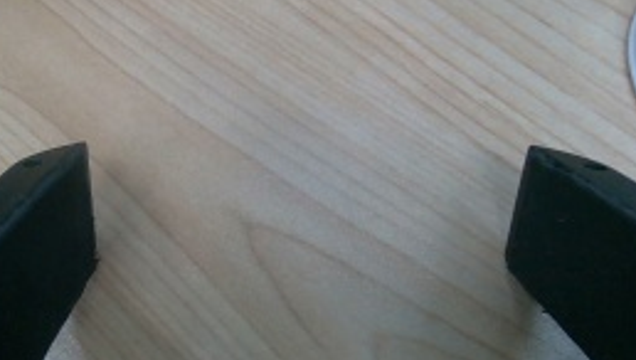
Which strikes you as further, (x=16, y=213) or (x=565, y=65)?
(x=565, y=65)

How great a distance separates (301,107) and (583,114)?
0.061m

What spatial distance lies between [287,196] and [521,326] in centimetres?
4.8

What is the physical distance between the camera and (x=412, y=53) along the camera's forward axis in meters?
0.126

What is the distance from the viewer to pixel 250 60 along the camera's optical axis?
121 mm

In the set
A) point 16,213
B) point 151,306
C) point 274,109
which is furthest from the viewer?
point 274,109

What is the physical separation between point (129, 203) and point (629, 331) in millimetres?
83

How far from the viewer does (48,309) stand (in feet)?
0.232

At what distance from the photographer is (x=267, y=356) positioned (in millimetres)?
95

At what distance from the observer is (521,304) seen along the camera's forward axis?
0.341ft

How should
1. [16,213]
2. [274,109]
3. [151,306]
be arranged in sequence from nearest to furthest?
[16,213] → [151,306] → [274,109]

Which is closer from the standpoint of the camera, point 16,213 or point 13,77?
point 16,213

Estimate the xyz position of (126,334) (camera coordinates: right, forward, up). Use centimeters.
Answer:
(-3.4, 9.3, -2.7)

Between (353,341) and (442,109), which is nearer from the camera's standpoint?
(353,341)

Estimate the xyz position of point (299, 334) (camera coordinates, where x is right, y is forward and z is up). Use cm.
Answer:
(-0.4, 9.7, -2.7)

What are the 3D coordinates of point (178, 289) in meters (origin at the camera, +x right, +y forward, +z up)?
(-0.026, 0.097, -0.020)

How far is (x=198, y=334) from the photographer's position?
0.094 metres

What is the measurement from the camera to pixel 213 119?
0.371 feet

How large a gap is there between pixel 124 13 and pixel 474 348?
0.342 ft

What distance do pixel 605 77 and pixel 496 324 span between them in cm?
6.5

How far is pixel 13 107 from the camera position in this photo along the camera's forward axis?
4.30 inches

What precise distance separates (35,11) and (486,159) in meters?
0.109

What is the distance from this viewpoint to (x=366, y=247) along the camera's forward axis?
10.5cm
